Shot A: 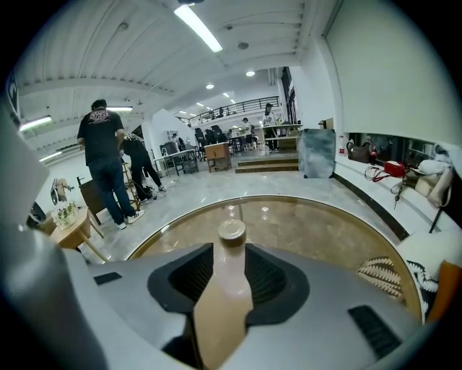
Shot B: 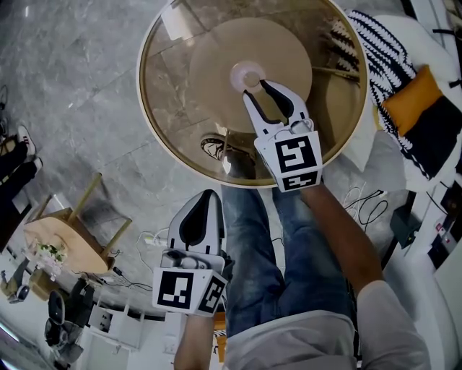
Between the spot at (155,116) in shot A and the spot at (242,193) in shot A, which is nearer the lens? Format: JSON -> {"result": "spot at (242,193) in shot A"}
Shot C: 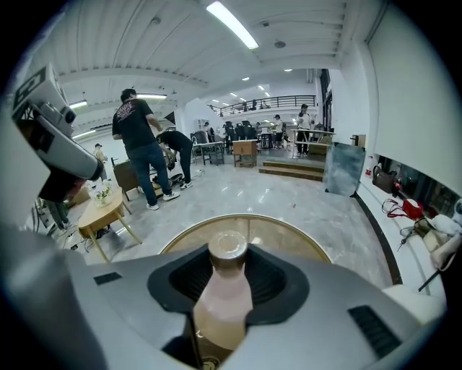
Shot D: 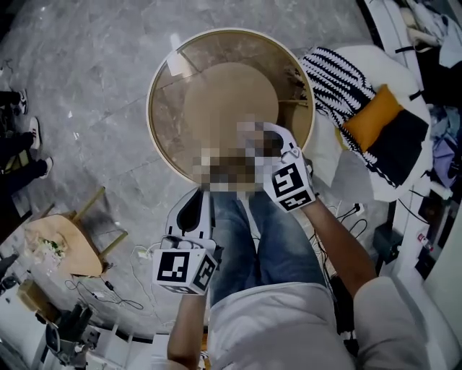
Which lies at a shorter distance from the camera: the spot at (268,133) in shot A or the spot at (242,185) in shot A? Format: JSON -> {"result": "spot at (242,185) in shot A"}
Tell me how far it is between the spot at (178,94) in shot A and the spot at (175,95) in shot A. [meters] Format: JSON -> {"result_m": 0.10}
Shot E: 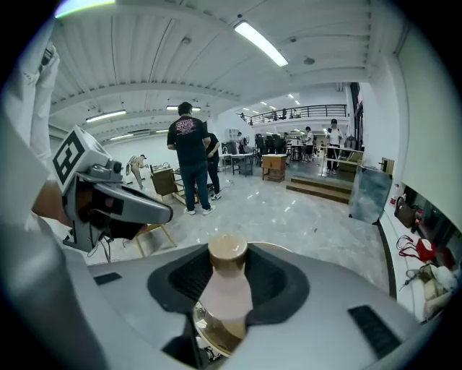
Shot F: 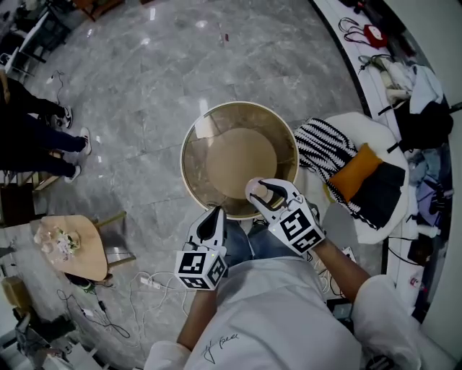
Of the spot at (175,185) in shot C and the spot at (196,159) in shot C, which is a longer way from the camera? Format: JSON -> {"result": "spot at (196,159) in shot C"}
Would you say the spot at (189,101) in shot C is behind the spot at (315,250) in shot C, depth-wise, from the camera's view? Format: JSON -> {"result": true}
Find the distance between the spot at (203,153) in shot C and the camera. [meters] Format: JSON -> {"result_m": 4.00}
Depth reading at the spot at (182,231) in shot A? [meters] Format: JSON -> {"result_m": 0.31}
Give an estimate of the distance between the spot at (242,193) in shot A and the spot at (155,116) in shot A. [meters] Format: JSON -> {"result_m": 4.97}
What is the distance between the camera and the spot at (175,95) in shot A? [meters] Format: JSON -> {"result_m": 2.73}
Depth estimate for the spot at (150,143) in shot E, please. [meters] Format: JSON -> {"result_m": 4.58}
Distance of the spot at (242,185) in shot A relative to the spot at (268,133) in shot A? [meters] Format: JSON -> {"result_m": 2.31}
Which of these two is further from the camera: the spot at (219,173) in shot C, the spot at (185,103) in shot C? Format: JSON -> {"result": "spot at (185,103) in shot C"}
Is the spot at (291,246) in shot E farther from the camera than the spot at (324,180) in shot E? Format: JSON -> {"result": false}
